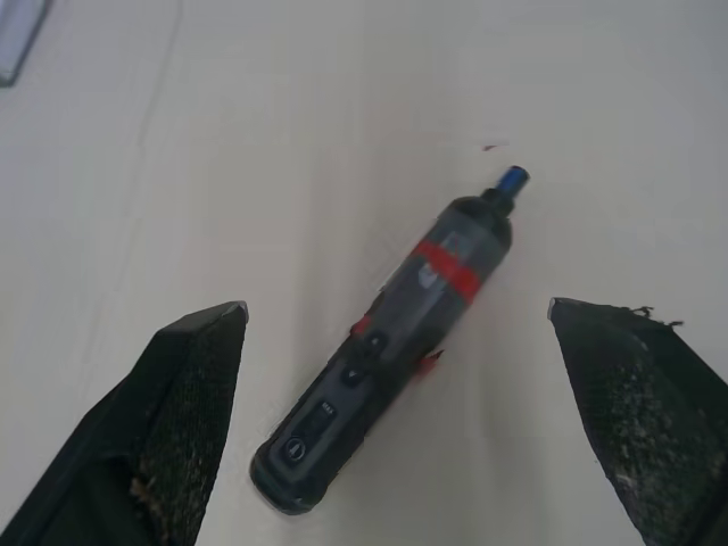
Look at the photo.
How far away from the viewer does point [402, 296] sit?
Along the camera's viewing axis, point [402, 296] is 18 centimeters out.
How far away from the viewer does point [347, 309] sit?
Along the camera's viewing axis, point [347, 309] is 19 centimeters out.
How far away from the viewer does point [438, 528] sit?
Along the camera's viewing axis, point [438, 528] is 15 centimeters out.
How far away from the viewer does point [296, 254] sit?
Along the camera's viewing axis, point [296, 254] is 20 centimeters out.
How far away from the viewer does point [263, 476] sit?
Along the camera's viewing axis, point [263, 476] is 16 centimeters out.
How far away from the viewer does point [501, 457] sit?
Along the camera's viewing axis, point [501, 457] is 15 centimeters out.
